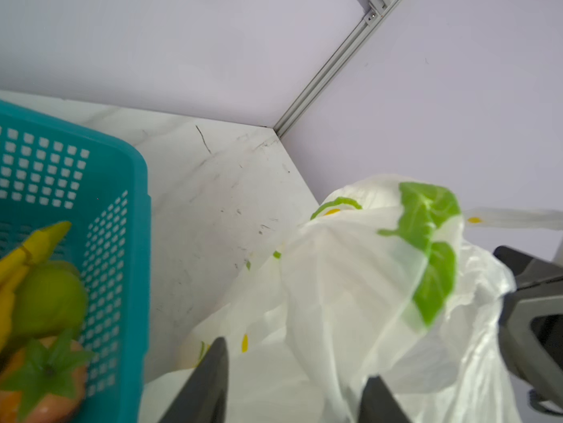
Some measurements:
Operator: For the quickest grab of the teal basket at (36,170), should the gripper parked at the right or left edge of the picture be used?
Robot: Left
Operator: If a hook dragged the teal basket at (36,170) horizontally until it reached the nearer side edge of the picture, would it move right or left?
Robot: Left
